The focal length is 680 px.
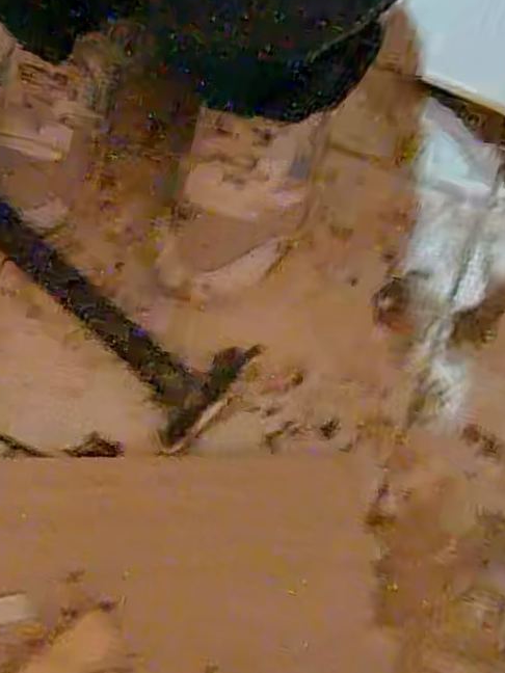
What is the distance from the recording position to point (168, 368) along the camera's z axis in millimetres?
445

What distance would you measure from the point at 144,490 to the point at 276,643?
0.399 feet

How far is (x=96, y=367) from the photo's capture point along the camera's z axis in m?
0.442

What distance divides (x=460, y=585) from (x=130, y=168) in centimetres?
33.6

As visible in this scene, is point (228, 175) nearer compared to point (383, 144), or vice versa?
point (228, 175)

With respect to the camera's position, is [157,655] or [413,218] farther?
[413,218]

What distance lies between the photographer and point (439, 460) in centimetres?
46.6

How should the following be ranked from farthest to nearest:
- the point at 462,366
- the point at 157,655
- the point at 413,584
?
the point at 462,366 → the point at 413,584 → the point at 157,655

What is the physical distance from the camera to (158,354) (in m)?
0.445

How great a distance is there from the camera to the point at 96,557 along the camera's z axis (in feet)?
1.332

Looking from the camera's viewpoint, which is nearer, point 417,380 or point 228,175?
point 228,175

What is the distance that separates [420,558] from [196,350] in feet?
0.631

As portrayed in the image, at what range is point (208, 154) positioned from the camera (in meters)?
0.429

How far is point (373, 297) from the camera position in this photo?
0.492 m

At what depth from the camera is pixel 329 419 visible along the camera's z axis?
0.464m

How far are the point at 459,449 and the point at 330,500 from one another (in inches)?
3.62

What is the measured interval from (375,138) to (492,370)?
0.184 meters

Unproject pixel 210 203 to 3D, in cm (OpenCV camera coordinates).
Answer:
(-2.9, -8.6, 43.8)

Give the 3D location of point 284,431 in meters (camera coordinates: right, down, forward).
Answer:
(0.018, 0.063, 0.455)

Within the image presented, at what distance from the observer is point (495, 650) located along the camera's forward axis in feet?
1.425

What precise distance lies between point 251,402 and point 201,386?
0.116ft

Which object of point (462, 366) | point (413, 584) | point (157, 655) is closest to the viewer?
point (157, 655)

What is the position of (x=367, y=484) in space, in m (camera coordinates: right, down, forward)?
(0.072, 0.096, 0.456)
